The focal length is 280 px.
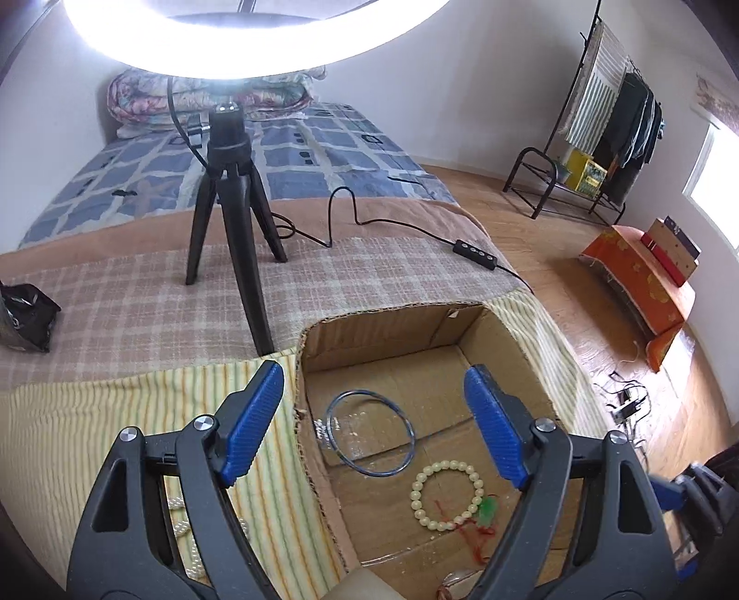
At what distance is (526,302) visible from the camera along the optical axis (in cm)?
34.4

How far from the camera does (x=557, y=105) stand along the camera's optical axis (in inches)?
55.83

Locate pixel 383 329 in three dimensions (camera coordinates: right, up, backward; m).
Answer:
(0.010, -0.029, -0.217)

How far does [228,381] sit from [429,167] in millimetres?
1715

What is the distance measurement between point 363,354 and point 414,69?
1543mm

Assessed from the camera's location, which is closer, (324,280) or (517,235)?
(324,280)

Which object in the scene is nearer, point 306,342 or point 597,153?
point 306,342

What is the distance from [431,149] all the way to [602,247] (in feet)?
3.78

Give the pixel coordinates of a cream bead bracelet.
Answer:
[414, 494]

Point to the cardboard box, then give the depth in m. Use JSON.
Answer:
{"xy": [392, 313], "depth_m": 0.207}

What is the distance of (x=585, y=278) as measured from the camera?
1163 millimetres

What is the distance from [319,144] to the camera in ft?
2.18

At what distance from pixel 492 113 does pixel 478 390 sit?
192.2 centimetres

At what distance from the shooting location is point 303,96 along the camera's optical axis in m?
0.76

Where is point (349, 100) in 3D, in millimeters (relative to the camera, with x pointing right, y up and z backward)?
(-110, 977, -1219)

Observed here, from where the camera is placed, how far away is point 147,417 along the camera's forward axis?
0.515ft

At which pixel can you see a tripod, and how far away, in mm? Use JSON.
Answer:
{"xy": [231, 221], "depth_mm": 178}

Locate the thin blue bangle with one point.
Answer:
(358, 392)

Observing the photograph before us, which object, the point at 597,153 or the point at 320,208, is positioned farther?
the point at 597,153

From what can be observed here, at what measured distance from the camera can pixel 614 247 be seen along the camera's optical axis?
1.06 m

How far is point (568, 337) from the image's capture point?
82.8cm
